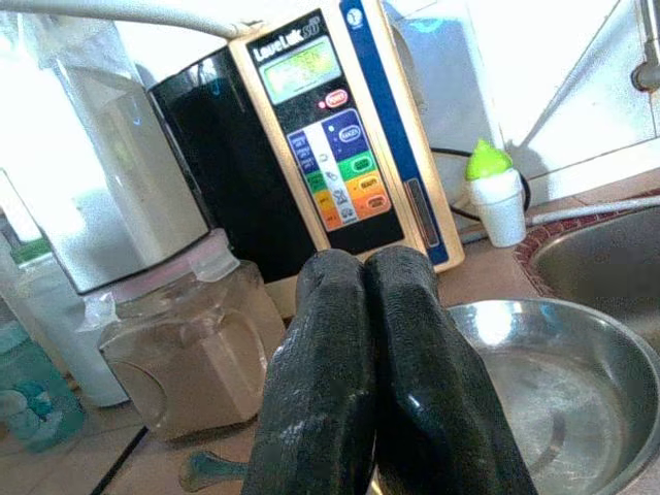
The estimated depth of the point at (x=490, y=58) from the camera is 484 millimeters.
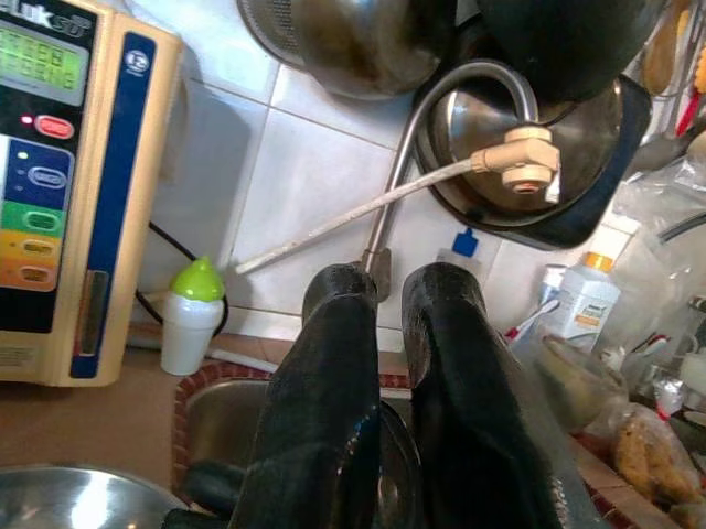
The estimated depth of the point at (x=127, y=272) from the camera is 325 millimeters.
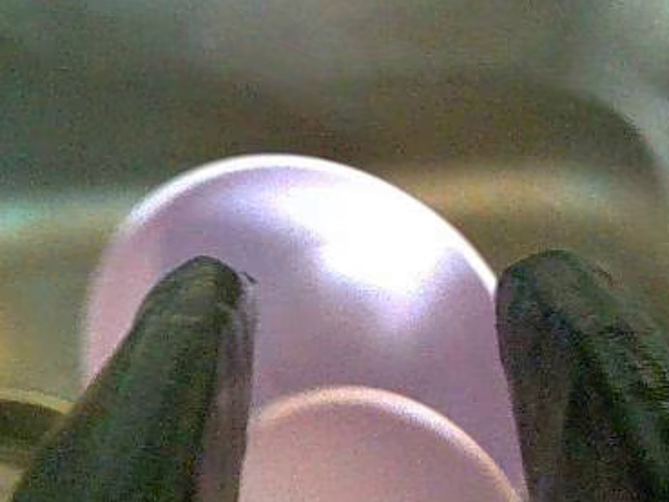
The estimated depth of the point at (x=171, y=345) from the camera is 72 millimeters.
